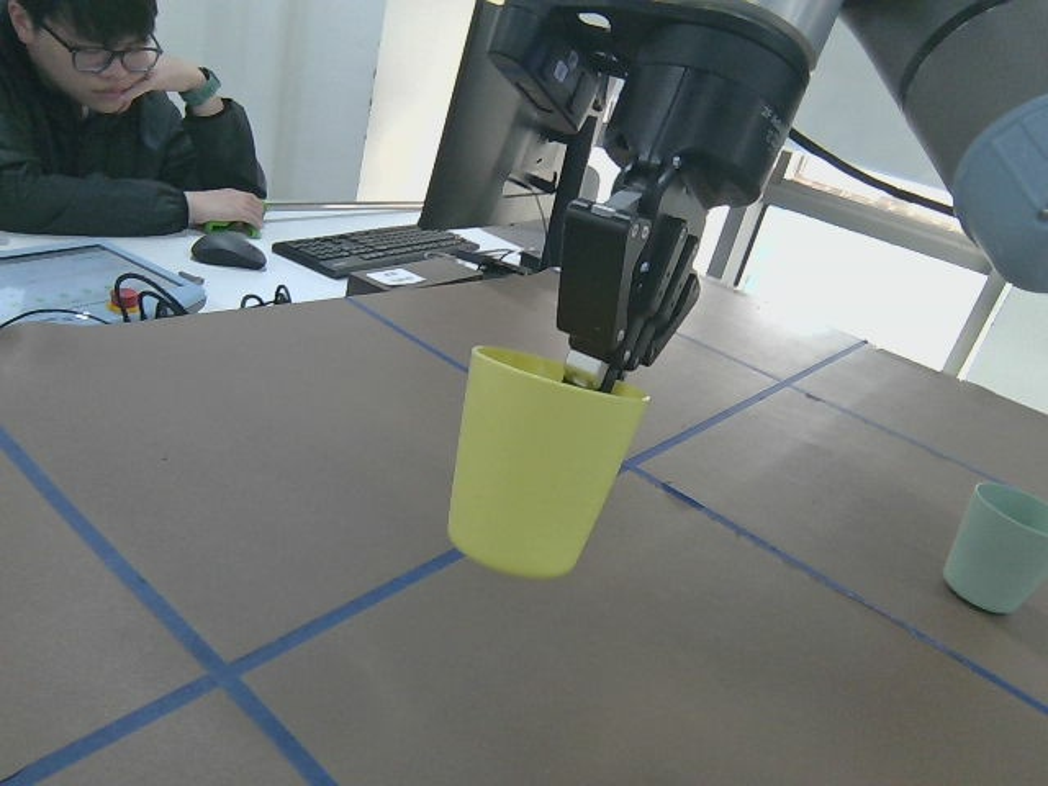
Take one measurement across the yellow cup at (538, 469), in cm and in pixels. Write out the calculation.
Real size ~ 7.1 cm
Edges: (459, 444), (607, 492)
Size in the image = sqrt((607 - 459)**2 + (492 - 444)**2) = 156 px
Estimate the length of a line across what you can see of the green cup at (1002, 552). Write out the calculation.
Real size ~ 9.6 cm
Edges: (981, 608), (1026, 494)
Size in the image = sqrt((1026 - 981)**2 + (608 - 494)**2) = 123 px
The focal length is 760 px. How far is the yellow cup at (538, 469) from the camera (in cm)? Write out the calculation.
Depth = focal length * real size / size in the image = 760 * 7.1 / 156 = 34.6 cm
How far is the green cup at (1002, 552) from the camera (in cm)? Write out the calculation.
Depth = focal length * real size / size in the image = 760 * 9.6 / 123 = 59.3 cm
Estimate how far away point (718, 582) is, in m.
0.544
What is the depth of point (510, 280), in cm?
99.2
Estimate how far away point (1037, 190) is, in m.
0.304
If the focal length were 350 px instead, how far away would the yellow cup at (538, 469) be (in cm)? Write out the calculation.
Depth = focal length * real size / size in the image = 350 * 7.1 / 156 = 15.9 cm
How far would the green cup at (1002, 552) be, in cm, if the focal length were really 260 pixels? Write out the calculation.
Depth = focal length * real size / size in the image = 260 * 9.6 / 123 = 20.3 cm
